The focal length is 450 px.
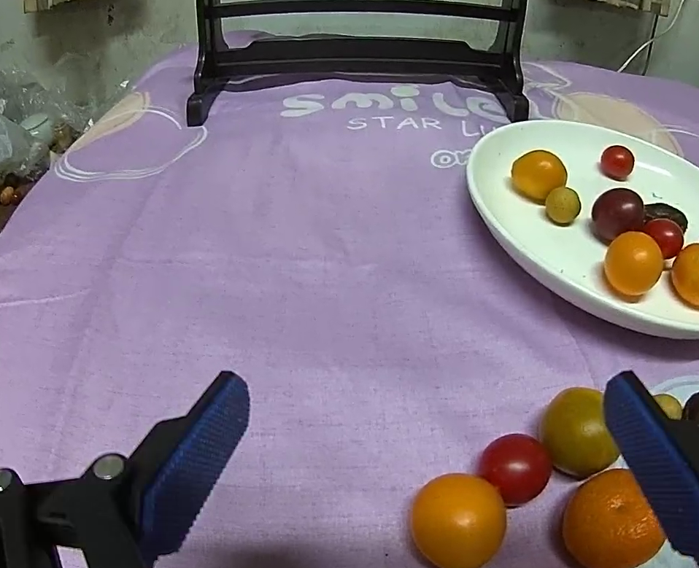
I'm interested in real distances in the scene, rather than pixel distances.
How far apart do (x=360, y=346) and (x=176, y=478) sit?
0.493 ft

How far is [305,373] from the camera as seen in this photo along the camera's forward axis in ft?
0.69

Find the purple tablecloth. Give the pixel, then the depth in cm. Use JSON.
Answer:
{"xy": [279, 259], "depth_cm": 26.8}

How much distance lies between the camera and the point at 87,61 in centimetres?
96.2

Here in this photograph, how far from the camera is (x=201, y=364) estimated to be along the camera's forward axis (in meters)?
0.21

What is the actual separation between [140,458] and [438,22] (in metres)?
1.12

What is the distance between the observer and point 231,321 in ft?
0.76

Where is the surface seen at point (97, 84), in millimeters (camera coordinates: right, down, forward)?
(-720, -516, 1006)

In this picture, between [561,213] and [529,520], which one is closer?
[529,520]

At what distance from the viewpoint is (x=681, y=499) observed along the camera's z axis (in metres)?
0.06

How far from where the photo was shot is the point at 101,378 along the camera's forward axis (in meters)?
0.20

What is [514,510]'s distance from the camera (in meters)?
0.16

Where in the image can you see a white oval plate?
[498,215]

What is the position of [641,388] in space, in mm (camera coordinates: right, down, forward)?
(67, 26, 87)

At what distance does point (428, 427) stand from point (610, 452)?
80 mm

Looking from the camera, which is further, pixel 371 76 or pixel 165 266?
pixel 371 76

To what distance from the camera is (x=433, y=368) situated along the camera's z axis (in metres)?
0.21

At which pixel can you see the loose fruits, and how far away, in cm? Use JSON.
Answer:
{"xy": [578, 430], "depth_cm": 15.5}

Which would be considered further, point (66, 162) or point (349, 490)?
point (66, 162)

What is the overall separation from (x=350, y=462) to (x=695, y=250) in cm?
23.6
